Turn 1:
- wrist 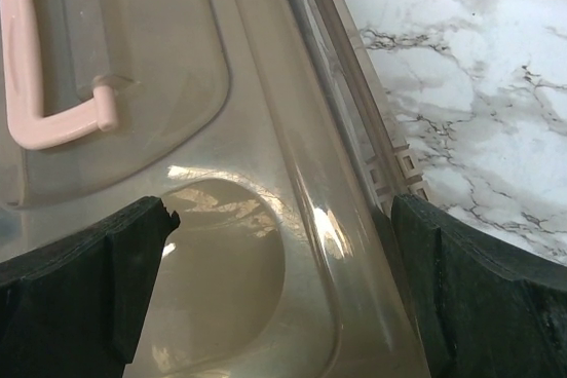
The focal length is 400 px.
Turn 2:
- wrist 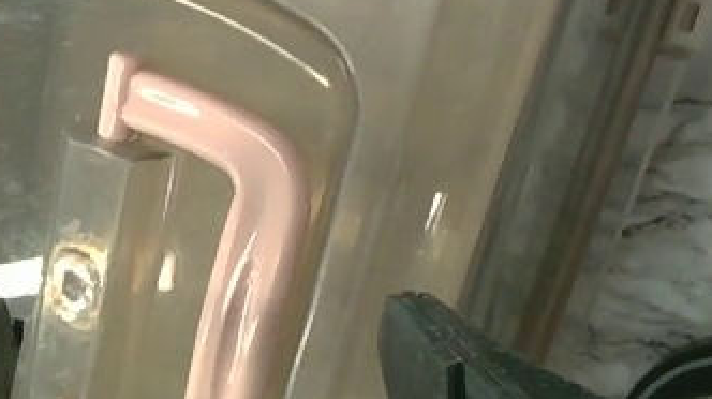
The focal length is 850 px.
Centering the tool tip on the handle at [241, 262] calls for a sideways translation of 0.008 metres right.
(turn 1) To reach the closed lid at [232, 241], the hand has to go left.
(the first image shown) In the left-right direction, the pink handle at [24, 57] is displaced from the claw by 0.136 metres left.
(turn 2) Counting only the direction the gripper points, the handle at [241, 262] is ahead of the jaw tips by 0.035 metres.
